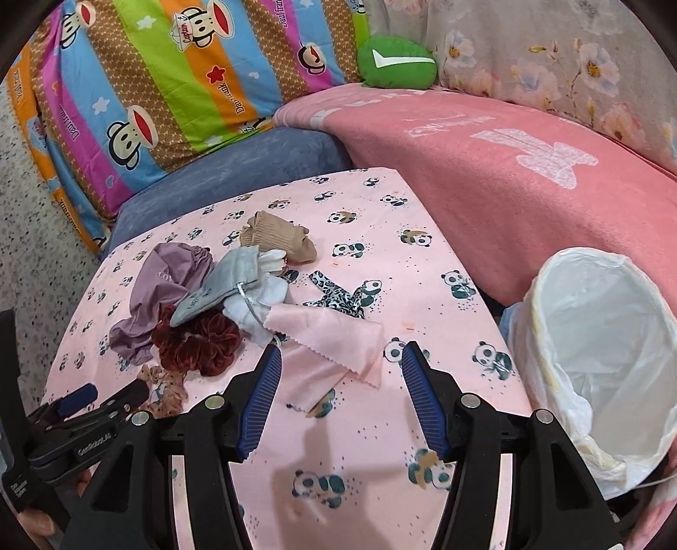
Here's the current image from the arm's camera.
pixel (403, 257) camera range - 10.5 inches
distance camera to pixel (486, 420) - 2.4 inches
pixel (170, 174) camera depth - 30.5 inches
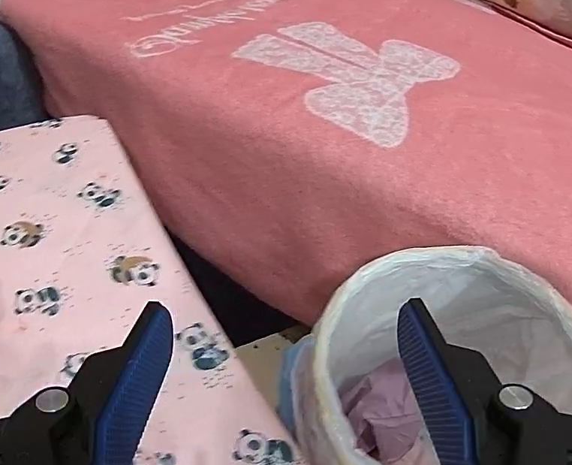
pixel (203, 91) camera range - 17.2 inches
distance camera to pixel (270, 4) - 24.3 inches
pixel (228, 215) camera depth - 19.8 inches
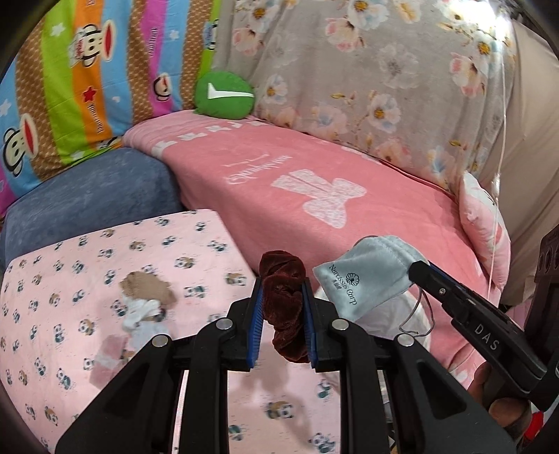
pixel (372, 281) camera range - 6.4 inches
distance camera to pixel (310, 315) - 3.5 inches
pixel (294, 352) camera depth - 4.5 inches
